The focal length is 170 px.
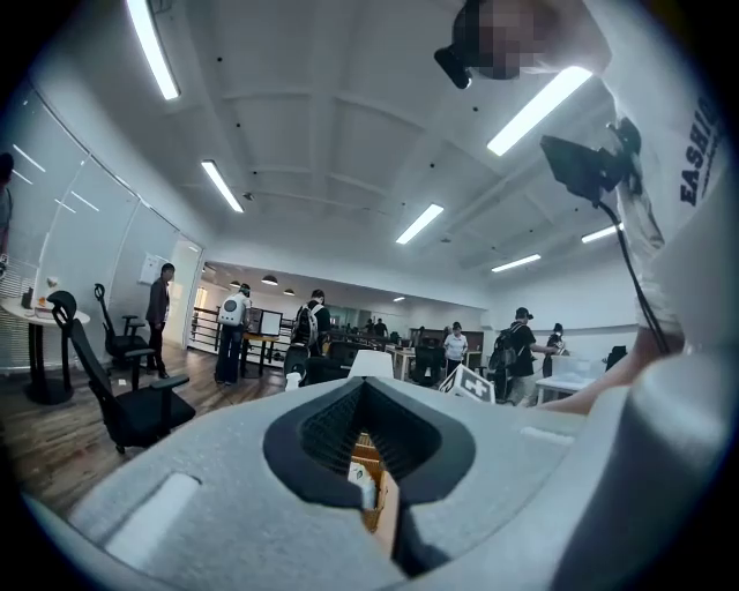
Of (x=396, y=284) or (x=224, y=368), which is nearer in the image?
(x=224, y=368)

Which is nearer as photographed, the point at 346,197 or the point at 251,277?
the point at 346,197

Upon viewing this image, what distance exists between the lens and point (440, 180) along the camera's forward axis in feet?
8.12

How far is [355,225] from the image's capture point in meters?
4.22

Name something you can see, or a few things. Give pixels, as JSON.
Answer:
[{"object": "holder", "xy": [367, 461]}]

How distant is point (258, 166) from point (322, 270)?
2.48 metres

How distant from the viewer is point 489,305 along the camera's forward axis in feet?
15.90

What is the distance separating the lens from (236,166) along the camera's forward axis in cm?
228.6

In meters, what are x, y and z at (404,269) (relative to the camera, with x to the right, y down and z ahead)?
(0.989, -0.598, 4.347)

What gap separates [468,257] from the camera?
14.765 feet

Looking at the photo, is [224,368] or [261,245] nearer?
[224,368]

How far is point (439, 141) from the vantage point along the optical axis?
183.6cm

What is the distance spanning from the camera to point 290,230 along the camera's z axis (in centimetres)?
378.5

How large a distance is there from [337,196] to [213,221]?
9.598 ft

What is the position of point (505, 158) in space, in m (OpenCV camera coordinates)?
(1.957, -1.891, 1.695)

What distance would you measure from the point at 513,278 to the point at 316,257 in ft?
17.51

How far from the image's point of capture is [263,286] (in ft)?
17.89

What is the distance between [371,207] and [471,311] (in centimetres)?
432.5
